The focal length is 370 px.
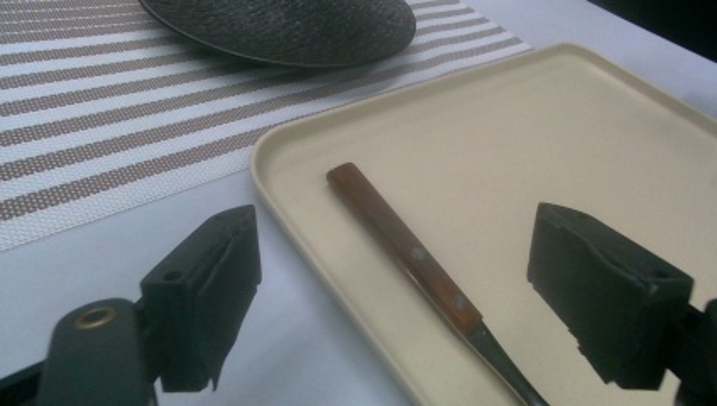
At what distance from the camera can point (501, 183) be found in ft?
0.74

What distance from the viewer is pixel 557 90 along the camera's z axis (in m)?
0.32

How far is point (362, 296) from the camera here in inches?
6.26

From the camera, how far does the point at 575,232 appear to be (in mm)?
80

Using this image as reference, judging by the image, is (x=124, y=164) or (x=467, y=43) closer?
(x=124, y=164)

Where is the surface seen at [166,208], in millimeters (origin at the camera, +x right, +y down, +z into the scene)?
(-89, 3, 169)

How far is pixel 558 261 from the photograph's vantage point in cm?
8.5

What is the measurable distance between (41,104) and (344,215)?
0.561 ft

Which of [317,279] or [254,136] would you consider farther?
[254,136]

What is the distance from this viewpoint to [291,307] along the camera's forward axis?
15.2 centimetres

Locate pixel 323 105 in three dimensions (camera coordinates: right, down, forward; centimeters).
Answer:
(-2.3, -6.4, 24.2)

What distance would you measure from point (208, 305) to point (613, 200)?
260 mm

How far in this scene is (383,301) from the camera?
15.9 centimetres

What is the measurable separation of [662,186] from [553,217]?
0.796ft

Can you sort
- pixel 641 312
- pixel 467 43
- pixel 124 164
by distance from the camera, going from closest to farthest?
pixel 641 312
pixel 124 164
pixel 467 43

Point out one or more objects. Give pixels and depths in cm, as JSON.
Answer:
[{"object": "tray", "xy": [550, 144], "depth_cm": 26.5}]

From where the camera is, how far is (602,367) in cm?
7.3
